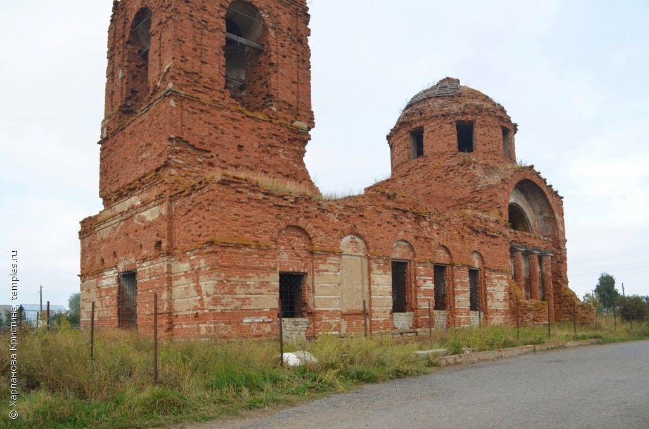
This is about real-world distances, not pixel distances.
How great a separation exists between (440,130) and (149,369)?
831 inches

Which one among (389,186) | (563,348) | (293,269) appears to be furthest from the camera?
(389,186)

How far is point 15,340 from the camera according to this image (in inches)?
346

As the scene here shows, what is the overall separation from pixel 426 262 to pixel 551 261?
11.0m

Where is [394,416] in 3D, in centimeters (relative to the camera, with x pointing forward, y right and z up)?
(683, 89, -258)

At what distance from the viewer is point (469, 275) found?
62.7ft

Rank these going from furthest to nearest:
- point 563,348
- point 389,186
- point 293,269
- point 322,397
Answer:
1. point 389,186
2. point 563,348
3. point 293,269
4. point 322,397

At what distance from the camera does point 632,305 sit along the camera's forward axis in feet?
92.7

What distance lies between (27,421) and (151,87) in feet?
36.2

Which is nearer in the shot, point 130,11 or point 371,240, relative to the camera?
point 371,240

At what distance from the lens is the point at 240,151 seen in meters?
15.6

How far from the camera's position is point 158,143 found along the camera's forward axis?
47.8 ft

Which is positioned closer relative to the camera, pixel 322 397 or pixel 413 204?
pixel 322 397

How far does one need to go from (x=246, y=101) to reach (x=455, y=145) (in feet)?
39.0

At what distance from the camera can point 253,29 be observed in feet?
59.5

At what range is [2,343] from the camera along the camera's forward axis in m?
8.84

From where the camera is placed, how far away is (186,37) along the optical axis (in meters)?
15.2

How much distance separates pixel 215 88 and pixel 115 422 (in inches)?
422

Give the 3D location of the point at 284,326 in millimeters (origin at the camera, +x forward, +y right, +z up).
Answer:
(12672, -950, -2656)

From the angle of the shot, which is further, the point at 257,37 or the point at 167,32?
the point at 257,37

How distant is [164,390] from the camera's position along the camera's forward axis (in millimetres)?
7434

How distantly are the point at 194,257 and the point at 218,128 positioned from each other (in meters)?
4.50

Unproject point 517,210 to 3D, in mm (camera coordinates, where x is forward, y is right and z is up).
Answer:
(25219, 9068, 194)
